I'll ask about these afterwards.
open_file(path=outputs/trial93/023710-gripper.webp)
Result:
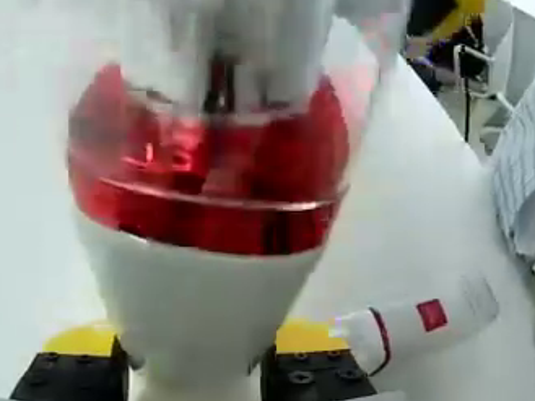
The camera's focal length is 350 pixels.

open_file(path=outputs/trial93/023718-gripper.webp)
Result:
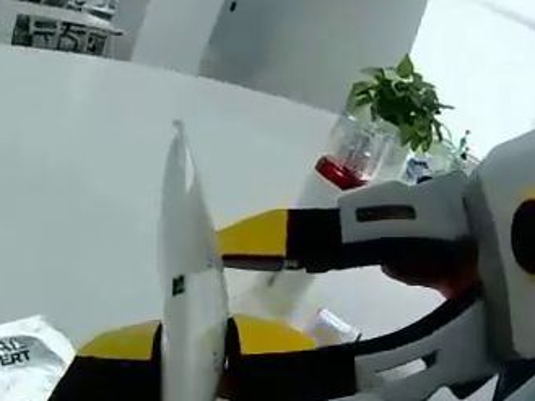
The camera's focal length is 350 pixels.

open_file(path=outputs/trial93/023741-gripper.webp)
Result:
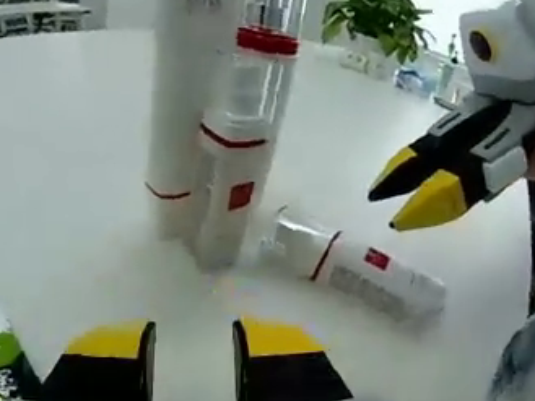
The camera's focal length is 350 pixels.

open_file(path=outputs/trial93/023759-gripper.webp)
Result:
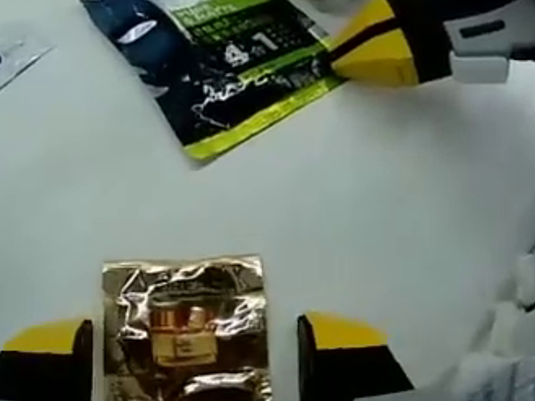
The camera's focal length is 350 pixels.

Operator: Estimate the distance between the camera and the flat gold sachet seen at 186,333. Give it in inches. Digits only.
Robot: 4.6
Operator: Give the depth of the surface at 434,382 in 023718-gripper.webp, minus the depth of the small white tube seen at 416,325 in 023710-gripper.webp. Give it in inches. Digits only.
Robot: -1.0
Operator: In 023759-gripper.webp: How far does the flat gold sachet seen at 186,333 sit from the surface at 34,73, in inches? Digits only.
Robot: 6.3
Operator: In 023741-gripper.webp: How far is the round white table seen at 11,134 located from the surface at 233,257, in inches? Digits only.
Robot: 9.9
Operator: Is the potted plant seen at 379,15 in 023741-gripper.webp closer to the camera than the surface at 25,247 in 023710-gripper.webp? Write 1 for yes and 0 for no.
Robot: 0
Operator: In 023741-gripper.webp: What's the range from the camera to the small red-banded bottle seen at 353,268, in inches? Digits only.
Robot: 7.7
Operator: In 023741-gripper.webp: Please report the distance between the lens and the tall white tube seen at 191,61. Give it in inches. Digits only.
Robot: 6.1
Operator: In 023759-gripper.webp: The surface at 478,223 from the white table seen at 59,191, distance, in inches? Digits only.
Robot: 8.1
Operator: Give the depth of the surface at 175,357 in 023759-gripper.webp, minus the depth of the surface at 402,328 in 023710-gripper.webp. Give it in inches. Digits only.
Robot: -0.8
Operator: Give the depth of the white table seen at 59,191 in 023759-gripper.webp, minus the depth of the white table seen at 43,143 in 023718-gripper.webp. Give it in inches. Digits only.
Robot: -8.2
